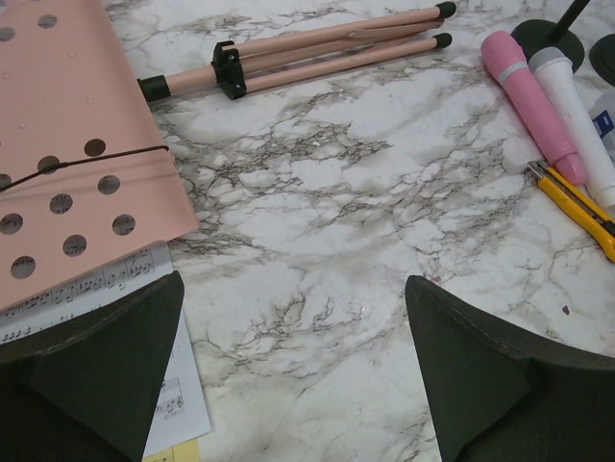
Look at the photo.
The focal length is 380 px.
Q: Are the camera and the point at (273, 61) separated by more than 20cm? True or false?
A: True.
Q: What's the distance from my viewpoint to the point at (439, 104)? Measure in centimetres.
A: 49.2cm.
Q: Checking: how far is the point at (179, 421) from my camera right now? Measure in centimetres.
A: 30.6cm.
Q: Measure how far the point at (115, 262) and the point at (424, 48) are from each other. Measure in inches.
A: 18.6in.
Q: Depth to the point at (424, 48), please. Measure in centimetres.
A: 51.7cm.
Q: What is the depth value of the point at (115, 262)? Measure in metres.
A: 0.358m.
